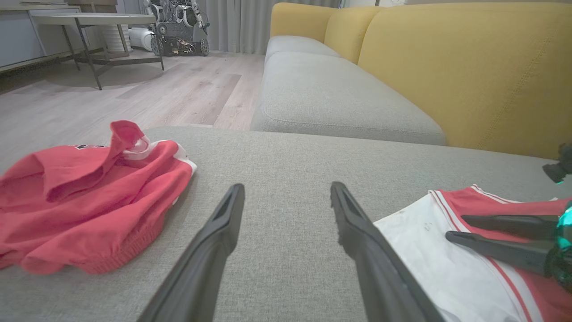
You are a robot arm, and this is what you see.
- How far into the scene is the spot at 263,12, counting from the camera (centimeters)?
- about 307.5 cm
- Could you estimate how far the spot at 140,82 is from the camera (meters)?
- about 1.745 m
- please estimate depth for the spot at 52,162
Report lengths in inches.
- about 7.0 in
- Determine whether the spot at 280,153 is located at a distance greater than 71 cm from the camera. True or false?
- false
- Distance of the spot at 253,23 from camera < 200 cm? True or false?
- false
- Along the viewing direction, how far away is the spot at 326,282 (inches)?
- about 7.1 in
